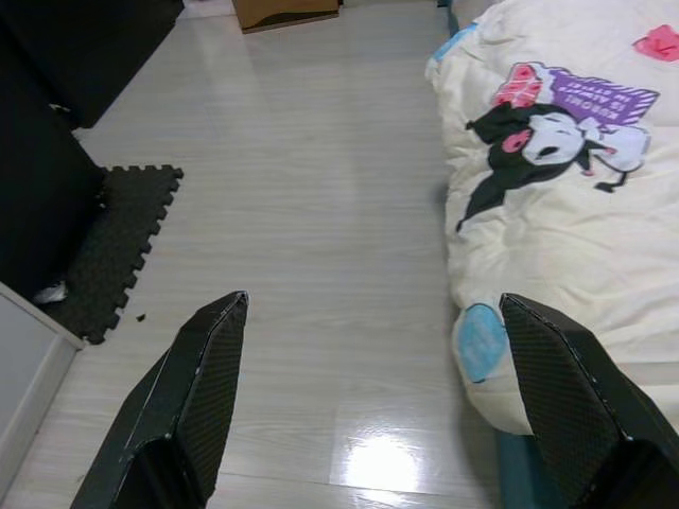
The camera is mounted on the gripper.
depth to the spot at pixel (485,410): 45.0cm
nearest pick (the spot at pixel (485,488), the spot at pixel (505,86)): the spot at pixel (505,86)
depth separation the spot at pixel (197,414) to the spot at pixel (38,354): 77.8cm
